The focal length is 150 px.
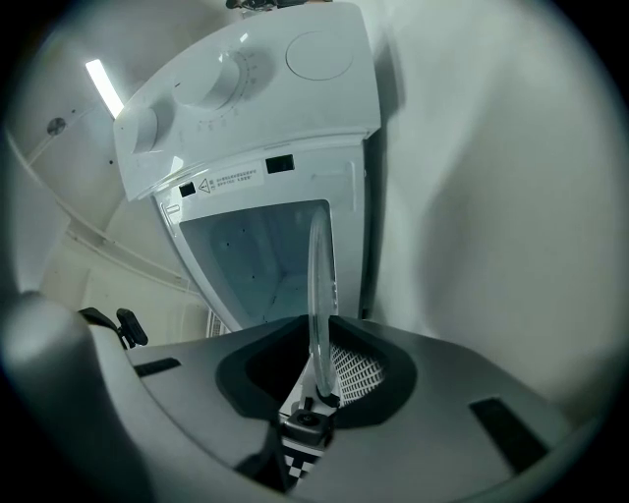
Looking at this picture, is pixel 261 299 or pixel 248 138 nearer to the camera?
pixel 248 138

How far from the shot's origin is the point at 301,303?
1.262 feet

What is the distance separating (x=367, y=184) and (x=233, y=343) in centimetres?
14.5

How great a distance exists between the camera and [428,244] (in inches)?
2.93

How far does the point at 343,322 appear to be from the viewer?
0.306 ft

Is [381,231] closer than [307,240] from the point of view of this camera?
Yes

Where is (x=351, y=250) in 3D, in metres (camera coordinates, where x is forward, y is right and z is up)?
(0.142, 0.034, -0.001)

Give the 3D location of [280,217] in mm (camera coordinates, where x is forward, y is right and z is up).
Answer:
(403, -99, 87)

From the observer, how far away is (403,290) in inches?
4.20

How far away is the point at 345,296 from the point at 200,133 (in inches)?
7.94

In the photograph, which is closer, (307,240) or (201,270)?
(201,270)

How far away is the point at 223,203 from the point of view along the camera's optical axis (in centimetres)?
12.4

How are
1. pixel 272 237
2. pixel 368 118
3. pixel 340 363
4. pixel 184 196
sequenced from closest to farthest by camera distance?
1. pixel 368 118
2. pixel 340 363
3. pixel 184 196
4. pixel 272 237

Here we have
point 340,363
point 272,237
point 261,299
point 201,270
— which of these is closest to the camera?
point 340,363

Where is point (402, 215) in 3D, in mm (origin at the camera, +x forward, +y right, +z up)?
(100, 64, 25)

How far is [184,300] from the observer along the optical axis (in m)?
2.148

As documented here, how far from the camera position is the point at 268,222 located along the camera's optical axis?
1.342ft

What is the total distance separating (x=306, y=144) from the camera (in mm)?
96

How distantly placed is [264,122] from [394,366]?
137 mm

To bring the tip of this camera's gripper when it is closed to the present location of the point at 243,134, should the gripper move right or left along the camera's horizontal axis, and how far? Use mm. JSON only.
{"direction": "left", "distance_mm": 36}

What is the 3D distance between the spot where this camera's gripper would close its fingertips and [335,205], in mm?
93

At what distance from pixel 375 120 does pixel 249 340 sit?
0.452ft

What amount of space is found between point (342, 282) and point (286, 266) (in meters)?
0.345

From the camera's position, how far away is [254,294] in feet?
1.070

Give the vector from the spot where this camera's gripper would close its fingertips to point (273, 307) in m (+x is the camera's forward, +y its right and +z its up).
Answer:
(0.260, -0.104, -0.102)

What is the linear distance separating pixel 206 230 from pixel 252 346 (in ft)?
0.618

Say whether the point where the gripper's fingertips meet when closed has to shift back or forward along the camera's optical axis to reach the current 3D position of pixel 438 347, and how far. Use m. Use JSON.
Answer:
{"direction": "back", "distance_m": 0.054}
